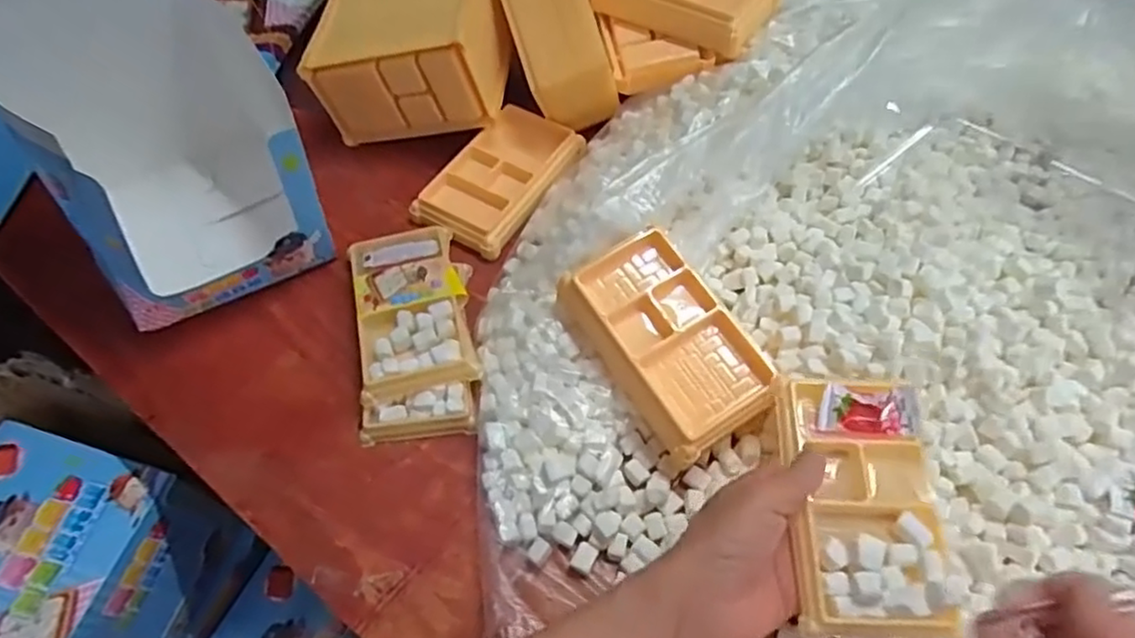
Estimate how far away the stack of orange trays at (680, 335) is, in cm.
42.3
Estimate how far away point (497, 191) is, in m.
0.531
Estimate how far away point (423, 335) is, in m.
0.452
